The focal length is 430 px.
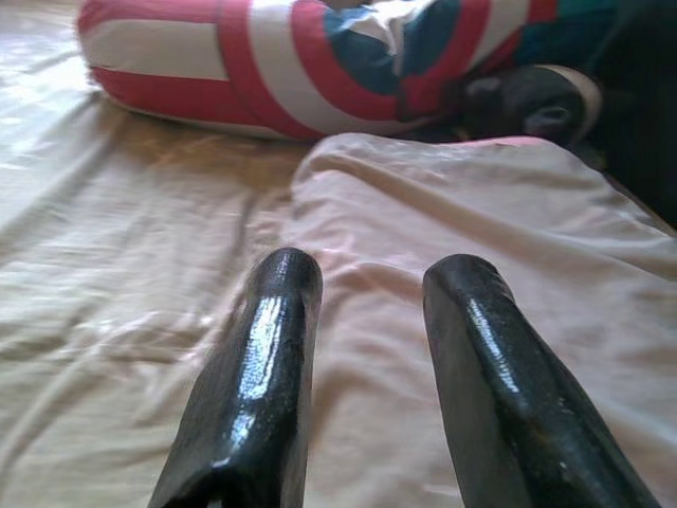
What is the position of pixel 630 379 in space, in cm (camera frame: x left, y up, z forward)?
(-18.2, -7.9, 27.2)

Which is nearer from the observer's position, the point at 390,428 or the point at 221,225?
the point at 390,428

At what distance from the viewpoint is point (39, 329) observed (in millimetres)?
374

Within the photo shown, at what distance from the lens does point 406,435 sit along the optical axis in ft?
0.783

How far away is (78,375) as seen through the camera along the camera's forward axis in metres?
0.350

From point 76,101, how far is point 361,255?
0.638 metres

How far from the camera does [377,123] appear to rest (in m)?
0.656

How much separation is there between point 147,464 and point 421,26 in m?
0.628

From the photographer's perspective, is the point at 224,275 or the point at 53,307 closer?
the point at 53,307

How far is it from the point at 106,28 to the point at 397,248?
556mm

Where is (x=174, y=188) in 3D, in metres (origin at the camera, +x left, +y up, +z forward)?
(0.235, 0.091, 0.571)

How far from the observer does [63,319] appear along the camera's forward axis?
1.269 ft

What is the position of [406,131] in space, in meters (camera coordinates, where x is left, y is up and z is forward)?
(-0.098, 0.205, 0.703)

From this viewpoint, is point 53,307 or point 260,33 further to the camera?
point 260,33

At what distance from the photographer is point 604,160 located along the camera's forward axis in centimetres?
78.8

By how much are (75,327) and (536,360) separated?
42.3 centimetres

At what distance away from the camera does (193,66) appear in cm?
59.8

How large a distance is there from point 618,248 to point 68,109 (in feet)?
2.605

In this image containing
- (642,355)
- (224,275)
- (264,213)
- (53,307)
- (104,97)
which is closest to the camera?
(642,355)

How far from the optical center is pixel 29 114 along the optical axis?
2.124 ft

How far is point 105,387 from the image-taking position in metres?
0.346

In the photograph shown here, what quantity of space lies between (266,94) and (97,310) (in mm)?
375

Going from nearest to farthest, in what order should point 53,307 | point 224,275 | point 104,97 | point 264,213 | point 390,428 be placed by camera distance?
point 390,428
point 53,307
point 224,275
point 264,213
point 104,97
